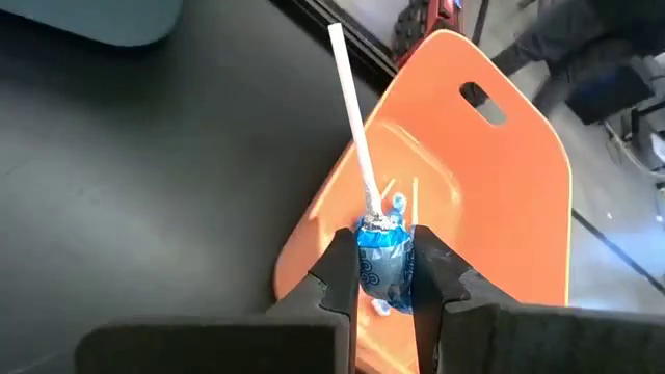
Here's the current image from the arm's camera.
What depth does the camera see the blue-wrapped lollipop near <383, 249> at?
9.3 centimetres
How far back from the lens is the orange bin near <488, 165>?
36.7 centimetres
which of the spot at <23, 298> and the spot at <588, 113> does the camera see from farther away
the spot at <588, 113>
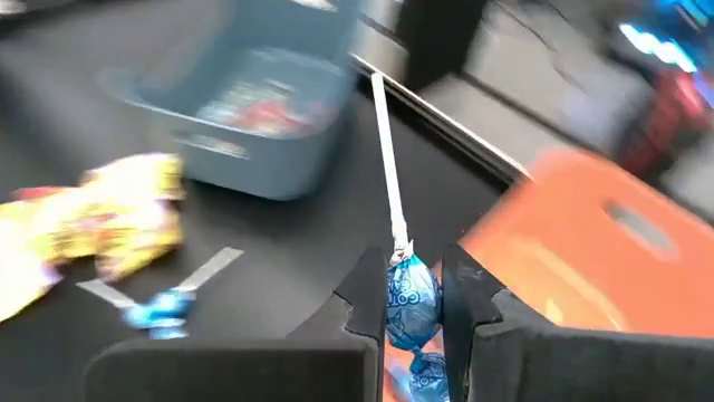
What depth does the camera see the blue-wrapped lollipop near <409, 300> at?
9.1 centimetres
How far back from the lens is the spot at <92, 318>?
30.2 centimetres
which of the spot at <115, 190> and the spot at <350, 303> does the camera see from farther away
the spot at <115, 190>
